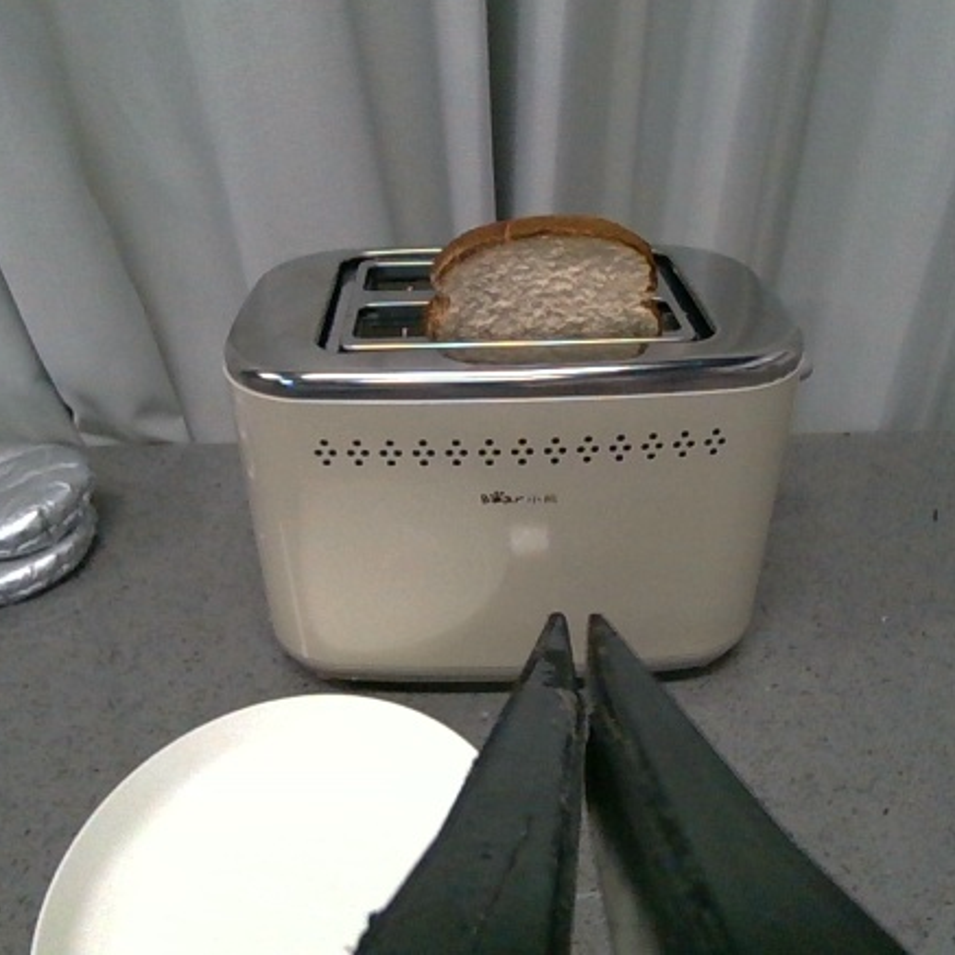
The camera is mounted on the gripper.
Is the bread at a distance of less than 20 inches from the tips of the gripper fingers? yes
